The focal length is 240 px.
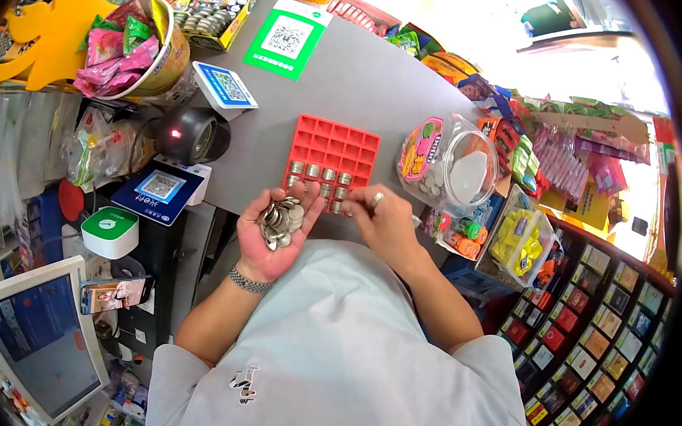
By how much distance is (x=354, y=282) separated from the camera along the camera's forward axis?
13.24 inches

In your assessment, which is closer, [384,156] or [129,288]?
[129,288]

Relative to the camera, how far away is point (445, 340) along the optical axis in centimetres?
37.7

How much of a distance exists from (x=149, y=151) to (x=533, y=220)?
2.603 ft

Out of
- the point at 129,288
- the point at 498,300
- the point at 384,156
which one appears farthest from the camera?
the point at 498,300

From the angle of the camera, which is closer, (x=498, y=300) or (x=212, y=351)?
(x=212, y=351)

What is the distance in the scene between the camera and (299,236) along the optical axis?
34.3 cm

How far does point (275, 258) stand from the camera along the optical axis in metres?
0.329

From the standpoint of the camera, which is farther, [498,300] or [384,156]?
[498,300]

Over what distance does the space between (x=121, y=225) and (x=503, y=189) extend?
0.725m

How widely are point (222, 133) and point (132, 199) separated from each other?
0.199 meters

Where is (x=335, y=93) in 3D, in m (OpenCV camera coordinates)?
(-0.007, -0.232, 0.430)

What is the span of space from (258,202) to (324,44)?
342 mm

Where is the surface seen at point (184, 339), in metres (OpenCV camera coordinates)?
(-0.246, 0.206, 0.289)

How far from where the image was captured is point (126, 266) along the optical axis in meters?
0.307

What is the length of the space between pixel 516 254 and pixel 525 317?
0.389 meters

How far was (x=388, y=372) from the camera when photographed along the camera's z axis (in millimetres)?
198

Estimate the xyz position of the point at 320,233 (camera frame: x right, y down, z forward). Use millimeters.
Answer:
(-42, 43, 506)

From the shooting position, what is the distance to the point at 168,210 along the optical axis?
0.968ft

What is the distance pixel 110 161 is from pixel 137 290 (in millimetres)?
233

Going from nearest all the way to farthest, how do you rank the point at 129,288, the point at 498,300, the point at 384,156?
1. the point at 129,288
2. the point at 384,156
3. the point at 498,300

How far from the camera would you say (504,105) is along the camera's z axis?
49.1cm

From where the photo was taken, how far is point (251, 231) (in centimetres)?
31.4
